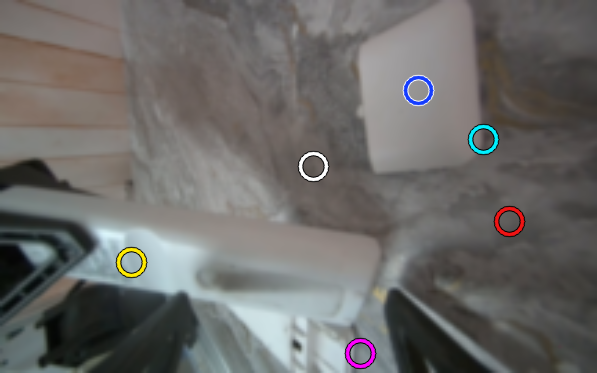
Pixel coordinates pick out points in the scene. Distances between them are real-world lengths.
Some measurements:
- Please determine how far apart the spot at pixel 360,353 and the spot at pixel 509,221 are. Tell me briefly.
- Close to 105 millimetres.
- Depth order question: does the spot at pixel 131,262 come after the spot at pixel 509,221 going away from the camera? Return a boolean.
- true
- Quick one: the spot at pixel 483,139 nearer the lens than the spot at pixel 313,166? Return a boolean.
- true
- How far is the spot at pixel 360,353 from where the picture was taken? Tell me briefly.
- I'd say 126 millimetres.
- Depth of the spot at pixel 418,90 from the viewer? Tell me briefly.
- About 77 millimetres.
